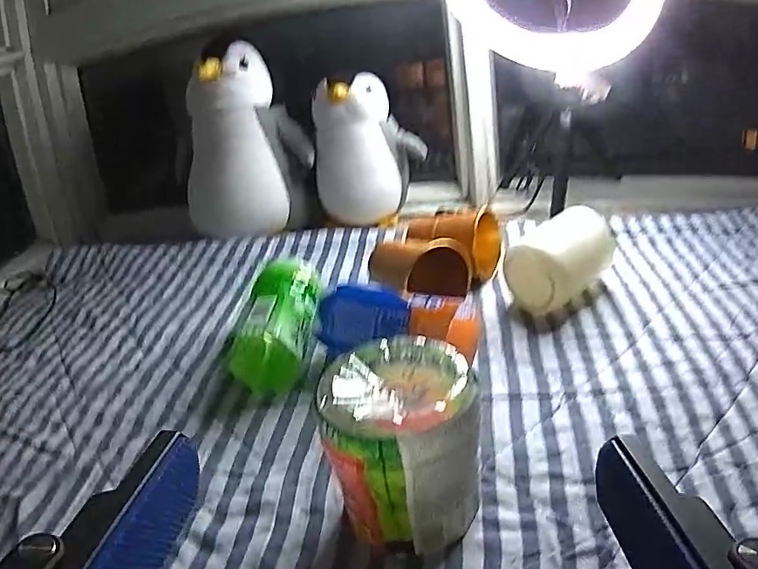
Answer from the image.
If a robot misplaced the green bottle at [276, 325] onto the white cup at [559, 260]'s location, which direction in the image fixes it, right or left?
left
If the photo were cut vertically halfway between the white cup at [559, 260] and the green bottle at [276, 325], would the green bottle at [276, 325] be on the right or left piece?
left
